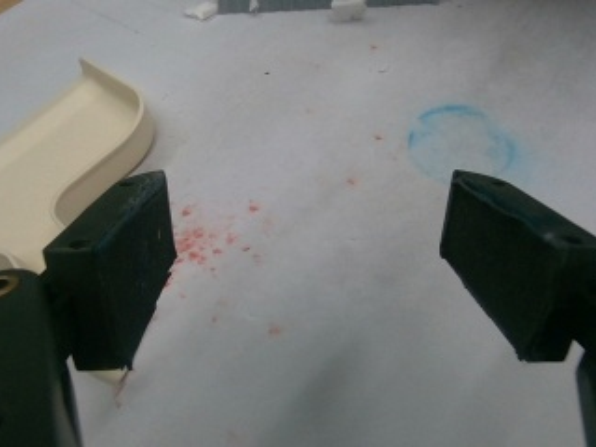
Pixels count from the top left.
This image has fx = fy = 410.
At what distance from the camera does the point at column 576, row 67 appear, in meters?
0.20 meters, roughly.
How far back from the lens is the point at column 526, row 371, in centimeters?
I'd estimate 13 centimeters.
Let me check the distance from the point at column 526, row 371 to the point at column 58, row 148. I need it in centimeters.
approx 25 centimeters
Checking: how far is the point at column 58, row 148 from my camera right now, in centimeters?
The camera is 23 centimeters from the point at column 58, row 148.
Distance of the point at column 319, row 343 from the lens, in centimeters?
Maybe 15 centimeters.
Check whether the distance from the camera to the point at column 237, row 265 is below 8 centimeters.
No
